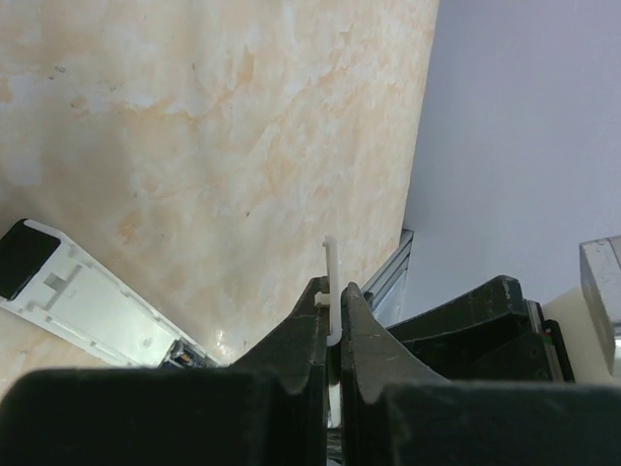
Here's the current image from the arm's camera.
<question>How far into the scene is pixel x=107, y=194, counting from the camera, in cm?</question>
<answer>around 19.2 centimeters</answer>
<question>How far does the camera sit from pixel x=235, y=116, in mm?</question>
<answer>around 256 millimeters</answer>
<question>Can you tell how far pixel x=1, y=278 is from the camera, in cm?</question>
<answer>around 14.6 centimeters</answer>
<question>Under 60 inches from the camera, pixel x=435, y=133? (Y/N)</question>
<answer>Y</answer>
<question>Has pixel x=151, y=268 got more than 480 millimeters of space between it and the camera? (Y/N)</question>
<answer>N</answer>
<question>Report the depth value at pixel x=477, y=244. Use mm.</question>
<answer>around 723 millimeters</answer>
